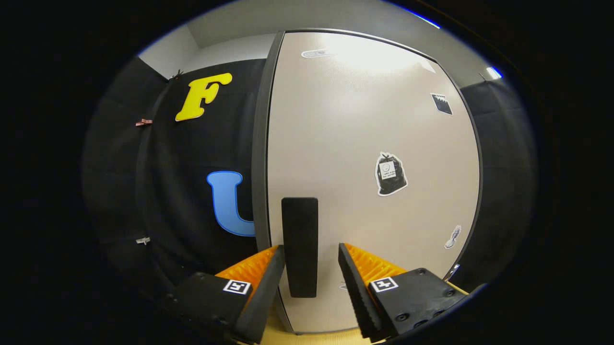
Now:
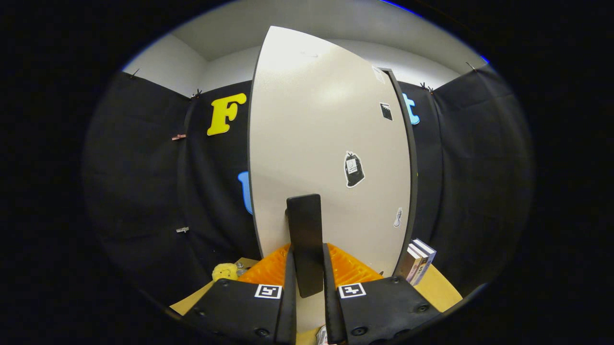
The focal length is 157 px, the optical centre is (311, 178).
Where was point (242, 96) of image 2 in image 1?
[228, 76]
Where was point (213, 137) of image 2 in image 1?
[183, 123]
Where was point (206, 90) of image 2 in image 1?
[188, 70]
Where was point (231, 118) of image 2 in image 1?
[208, 100]
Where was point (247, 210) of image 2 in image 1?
[217, 222]
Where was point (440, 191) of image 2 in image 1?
hidden
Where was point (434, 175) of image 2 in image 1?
hidden
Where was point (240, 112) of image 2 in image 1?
[220, 94]
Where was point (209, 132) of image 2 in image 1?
[178, 117]
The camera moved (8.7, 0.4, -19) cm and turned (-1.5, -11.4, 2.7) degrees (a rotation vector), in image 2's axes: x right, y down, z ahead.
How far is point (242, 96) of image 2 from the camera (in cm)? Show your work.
In image 1: (228, 76)
Lens distortion: too large to triangulate
Depth ≈ 79.1 cm
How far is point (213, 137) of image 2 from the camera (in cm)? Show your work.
In image 1: (183, 123)
Lens distortion: too large to triangulate
Depth ≈ 79.9 cm
